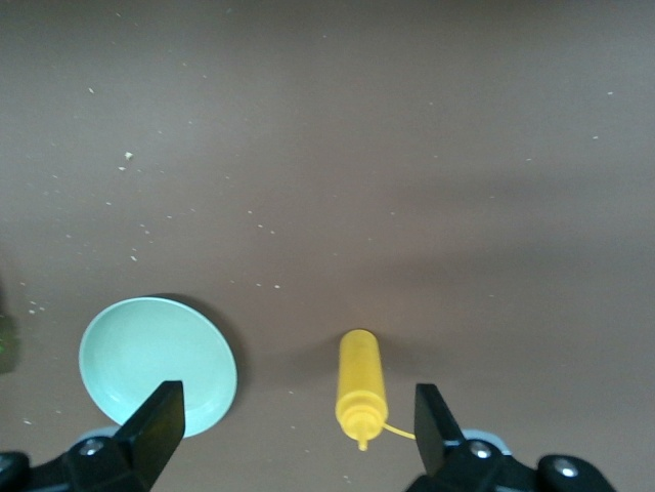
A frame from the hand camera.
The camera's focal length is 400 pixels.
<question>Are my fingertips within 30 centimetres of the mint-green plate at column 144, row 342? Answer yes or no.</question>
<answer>No</answer>
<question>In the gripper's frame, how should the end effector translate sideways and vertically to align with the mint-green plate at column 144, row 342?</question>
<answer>Left: 0.225 metres and down: 0.102 metres</answer>
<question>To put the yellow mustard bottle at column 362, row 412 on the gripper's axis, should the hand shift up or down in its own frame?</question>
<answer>Down</answer>
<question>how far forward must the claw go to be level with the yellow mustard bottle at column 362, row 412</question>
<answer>0.179 metres</answer>
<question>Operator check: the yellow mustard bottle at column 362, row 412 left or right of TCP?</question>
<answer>Right</answer>
